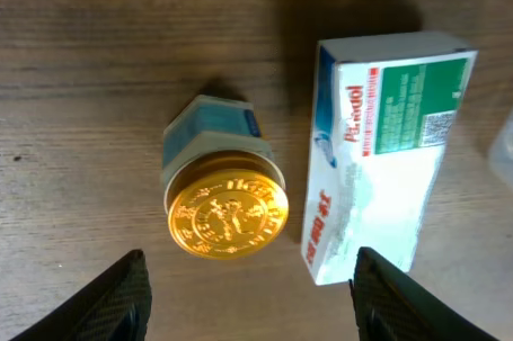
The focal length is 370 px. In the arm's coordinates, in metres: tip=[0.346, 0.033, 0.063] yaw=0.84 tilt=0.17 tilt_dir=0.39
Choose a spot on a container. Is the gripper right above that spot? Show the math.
Container: pixel (222, 178)
Going straight down, the gripper lands at: (241, 210)
Error right in the picture ≈ -0.005 m
Error up in the picture ≈ 0.013 m
Picture right, in the arm's axes = (cos(yaw), sin(yaw)) = (cos(0.84), sin(0.84)) = (0.667, 0.745)
Picture up, in the arm's axes = (-sin(yaw), cos(yaw)) = (-0.745, 0.667)
Move = error right × picture right + error up × picture up = -0.005 × (0.667, 0.745) + 0.013 × (-0.745, 0.667) = (-0.013, 0.005) m
Goal = tip + move = (0.346, 0.033) + (-0.013, 0.005) = (0.333, 0.038) m
Distance to move = √((-0.013)² + 0.005²) = 0.014 m
Lined up (within 0.02 m)? 0.014 < 0.02, so yes
